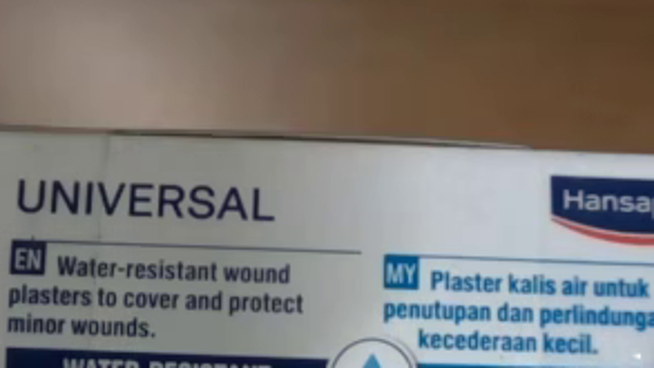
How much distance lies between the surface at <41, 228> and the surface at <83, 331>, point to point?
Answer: 10 millimetres.
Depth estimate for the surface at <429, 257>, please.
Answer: 65 millimetres.
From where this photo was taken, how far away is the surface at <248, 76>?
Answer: 297 millimetres.
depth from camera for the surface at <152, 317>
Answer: 62 millimetres.
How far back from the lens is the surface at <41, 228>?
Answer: 63 millimetres.
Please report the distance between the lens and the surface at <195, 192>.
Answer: 64 millimetres.
